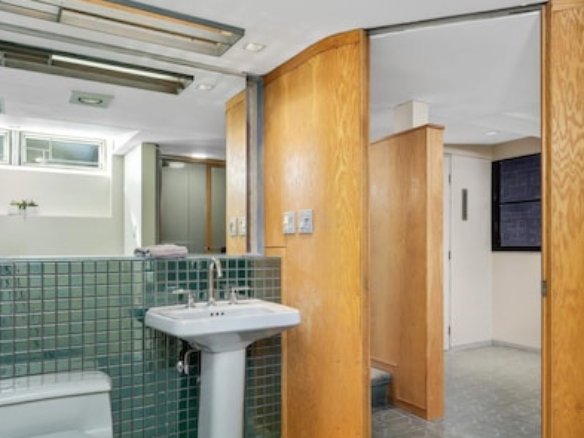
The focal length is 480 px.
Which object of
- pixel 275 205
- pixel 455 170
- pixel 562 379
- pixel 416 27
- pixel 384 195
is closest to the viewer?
pixel 562 379

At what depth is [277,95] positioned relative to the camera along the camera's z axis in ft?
9.50

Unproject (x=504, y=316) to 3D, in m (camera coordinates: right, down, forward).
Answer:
(2.40, 1.11, 5.34)

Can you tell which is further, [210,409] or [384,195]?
[384,195]

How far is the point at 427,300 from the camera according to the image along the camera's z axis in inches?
129

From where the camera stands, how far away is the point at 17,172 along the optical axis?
238 cm

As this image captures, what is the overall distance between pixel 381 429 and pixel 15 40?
3.01 metres

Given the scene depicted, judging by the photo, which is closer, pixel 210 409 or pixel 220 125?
pixel 210 409

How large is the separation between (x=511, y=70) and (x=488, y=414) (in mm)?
2305

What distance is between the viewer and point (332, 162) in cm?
249

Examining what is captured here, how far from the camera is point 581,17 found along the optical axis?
2.07 metres

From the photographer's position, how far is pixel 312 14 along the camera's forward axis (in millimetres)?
2260

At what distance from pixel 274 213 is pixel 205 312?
796mm

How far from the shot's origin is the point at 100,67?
8.66 ft

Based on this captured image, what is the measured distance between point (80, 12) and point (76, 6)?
4 cm

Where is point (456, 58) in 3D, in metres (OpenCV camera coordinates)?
(0.92, -0.89, 2.75)

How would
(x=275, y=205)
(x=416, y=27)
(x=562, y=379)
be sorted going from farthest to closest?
(x=275, y=205)
(x=416, y=27)
(x=562, y=379)

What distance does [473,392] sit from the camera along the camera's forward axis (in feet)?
12.5

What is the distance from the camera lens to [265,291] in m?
2.79

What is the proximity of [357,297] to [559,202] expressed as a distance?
38.8 inches

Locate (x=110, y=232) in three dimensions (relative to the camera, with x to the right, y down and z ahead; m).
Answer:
(-0.91, 0.07, 2.47)

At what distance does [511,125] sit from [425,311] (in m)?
1.94

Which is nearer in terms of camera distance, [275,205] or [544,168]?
[544,168]
